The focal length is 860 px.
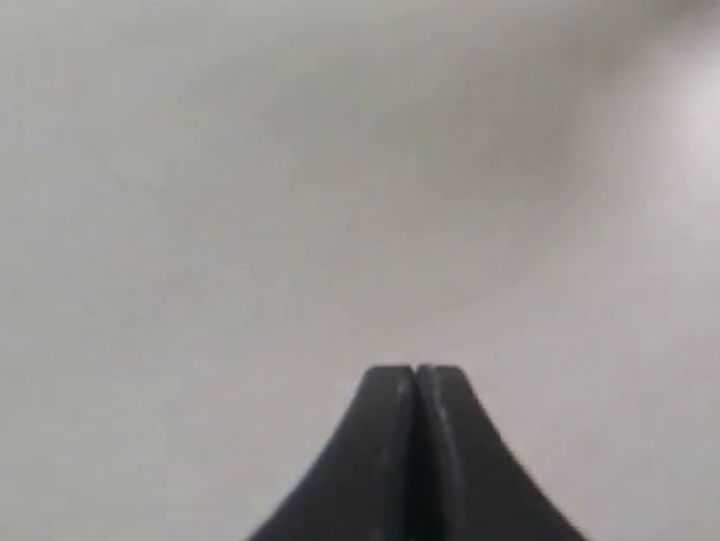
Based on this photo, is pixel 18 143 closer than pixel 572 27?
Yes

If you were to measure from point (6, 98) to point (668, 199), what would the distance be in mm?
260

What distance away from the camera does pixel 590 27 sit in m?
0.36

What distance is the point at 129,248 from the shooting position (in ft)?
0.99

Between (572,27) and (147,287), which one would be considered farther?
(572,27)

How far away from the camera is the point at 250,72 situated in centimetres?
32.3

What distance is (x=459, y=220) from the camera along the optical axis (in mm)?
332

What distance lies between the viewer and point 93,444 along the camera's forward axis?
11.42 inches

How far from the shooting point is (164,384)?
0.30m

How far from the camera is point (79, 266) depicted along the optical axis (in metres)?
0.30

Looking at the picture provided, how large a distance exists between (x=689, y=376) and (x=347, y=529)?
298 mm

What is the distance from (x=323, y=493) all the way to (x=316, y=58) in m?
0.27

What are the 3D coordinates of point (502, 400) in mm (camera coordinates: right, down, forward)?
(54, 49, 324)

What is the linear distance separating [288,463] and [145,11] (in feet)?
0.56

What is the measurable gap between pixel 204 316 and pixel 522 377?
120mm

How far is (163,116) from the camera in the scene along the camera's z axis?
313mm

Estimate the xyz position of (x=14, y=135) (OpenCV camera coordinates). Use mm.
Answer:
(-118, -47, 301)

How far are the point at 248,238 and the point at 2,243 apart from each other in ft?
0.26

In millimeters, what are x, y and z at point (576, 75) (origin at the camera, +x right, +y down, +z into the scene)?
(92, -83, 357)

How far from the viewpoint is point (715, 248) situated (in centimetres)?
35.7
